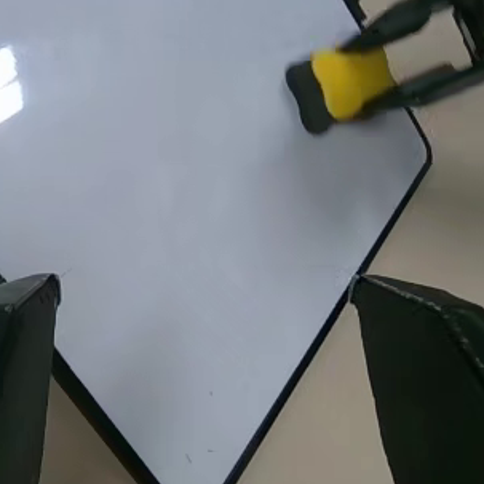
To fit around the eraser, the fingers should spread 1.4 inches.
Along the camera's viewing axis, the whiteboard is 9.0 inches out.
